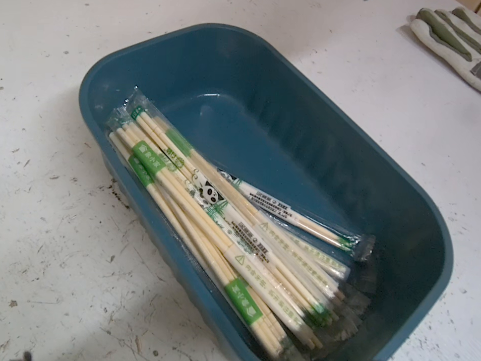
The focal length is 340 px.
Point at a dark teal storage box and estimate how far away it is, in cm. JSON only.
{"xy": [220, 82], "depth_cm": 33.8}
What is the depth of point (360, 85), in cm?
38.0
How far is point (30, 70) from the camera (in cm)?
31.7
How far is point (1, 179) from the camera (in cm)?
25.5
